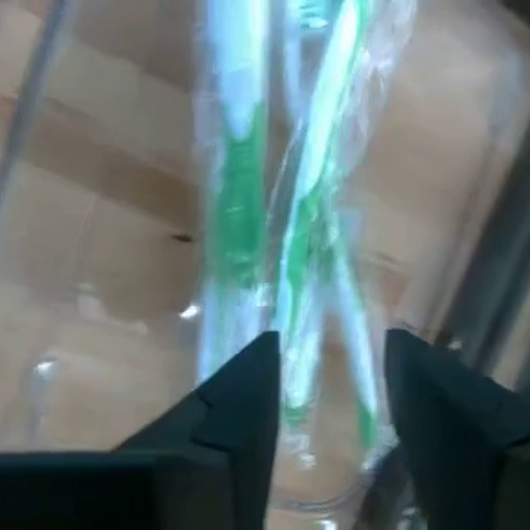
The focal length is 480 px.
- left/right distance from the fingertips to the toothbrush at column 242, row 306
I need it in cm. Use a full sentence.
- Taken left-right from the claw, the toothbrush at column 242, row 306 is located 2.9cm left.
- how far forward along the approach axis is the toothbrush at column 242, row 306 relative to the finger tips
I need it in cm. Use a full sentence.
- The along-axis distance from the fingertips to the toothbrush at column 242, row 306 works out to 5.1cm.
